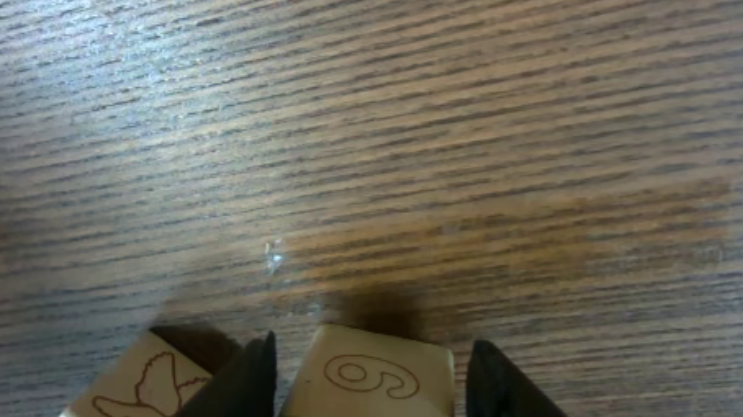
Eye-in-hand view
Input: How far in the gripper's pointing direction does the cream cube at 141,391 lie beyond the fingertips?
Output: 5 millimetres
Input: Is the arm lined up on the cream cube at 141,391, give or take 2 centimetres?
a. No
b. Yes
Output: a
